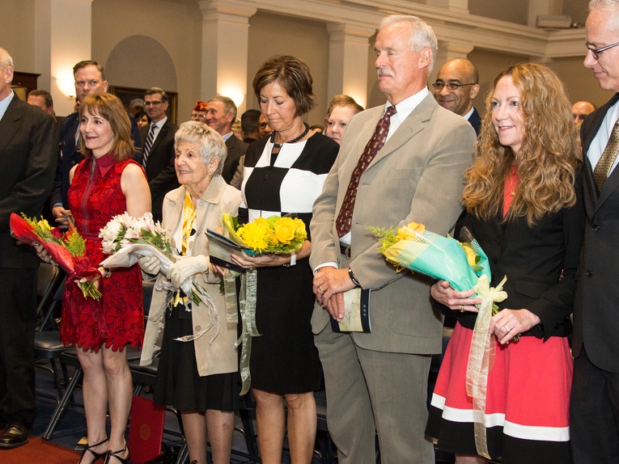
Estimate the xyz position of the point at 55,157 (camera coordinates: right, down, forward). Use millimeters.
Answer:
(-1393, -410, 4361)

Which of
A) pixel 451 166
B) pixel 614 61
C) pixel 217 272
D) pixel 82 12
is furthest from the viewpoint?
pixel 82 12

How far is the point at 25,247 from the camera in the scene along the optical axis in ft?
14.0

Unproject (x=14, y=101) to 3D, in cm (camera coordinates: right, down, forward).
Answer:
(-163, -72, 439)

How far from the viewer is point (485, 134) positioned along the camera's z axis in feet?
8.39

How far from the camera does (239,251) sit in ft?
9.50

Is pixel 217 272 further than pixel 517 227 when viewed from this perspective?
Yes

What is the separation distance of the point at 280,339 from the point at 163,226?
2.74ft

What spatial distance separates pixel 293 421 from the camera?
316 cm

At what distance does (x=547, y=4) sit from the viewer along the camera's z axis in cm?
1815

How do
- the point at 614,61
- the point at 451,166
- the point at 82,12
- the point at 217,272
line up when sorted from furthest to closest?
the point at 82,12
the point at 217,272
the point at 451,166
the point at 614,61

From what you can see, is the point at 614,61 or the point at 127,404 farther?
the point at 127,404

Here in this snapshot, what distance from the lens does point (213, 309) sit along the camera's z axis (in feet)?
11.0

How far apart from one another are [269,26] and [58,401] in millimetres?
10779

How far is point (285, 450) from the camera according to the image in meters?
4.19

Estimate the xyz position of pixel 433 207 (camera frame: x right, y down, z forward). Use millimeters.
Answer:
(401, -80, 2591)

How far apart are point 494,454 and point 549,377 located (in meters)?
0.29

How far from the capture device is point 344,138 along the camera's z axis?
301 centimetres

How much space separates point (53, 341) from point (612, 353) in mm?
3171

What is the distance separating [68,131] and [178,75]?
787cm

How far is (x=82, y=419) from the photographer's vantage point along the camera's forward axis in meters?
4.66

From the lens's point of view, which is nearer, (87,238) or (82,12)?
(87,238)

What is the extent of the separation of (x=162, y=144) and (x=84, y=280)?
10.7 feet
